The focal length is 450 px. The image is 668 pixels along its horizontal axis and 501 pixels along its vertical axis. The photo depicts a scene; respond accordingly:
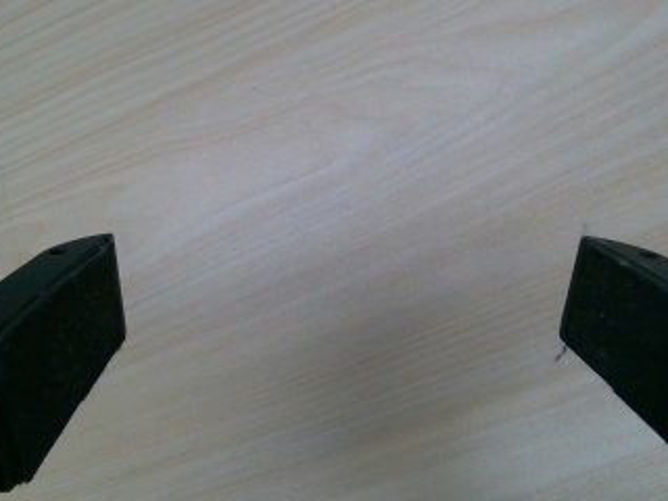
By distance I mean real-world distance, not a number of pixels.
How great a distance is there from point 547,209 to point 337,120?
8.1 cm

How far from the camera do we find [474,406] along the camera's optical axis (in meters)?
0.145

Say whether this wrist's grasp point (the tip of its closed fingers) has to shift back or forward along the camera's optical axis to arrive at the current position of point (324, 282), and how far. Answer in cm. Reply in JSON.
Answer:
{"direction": "forward", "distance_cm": 4.9}

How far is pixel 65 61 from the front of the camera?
0.657 feet

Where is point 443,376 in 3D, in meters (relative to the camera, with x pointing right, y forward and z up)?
(0.035, 0.148, -0.041)

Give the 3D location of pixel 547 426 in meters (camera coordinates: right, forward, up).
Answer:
(0.065, 0.141, -0.054)

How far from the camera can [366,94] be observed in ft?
0.571

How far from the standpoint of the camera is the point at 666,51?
16.0 cm

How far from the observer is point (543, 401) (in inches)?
5.62

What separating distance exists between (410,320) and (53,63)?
7.70 inches

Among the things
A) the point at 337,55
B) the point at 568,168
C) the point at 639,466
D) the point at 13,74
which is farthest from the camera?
the point at 13,74

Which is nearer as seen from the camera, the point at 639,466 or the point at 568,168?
the point at 639,466

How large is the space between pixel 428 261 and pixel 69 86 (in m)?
0.175

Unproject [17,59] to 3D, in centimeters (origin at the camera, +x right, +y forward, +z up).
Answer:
(-14.9, 20.5, 9.0)

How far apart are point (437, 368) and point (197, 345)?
0.277ft

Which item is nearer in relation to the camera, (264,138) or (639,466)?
(639,466)

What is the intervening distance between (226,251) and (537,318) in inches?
4.32

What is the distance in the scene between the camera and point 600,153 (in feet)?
0.513

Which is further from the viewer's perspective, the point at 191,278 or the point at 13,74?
the point at 13,74

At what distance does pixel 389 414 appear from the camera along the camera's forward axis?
0.148 metres

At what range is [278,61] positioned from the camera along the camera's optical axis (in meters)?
0.183

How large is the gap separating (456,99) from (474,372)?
9.7 cm

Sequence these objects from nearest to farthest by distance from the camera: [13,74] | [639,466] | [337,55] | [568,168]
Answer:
[639,466] < [568,168] < [337,55] < [13,74]

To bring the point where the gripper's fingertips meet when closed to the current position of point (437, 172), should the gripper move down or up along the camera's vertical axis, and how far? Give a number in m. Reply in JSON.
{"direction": "up", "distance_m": 0.030}

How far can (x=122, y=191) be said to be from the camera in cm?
18.1

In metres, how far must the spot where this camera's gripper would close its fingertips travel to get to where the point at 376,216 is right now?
0.054

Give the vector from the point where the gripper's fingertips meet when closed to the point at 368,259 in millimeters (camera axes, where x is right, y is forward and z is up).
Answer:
(8, 48, -1)
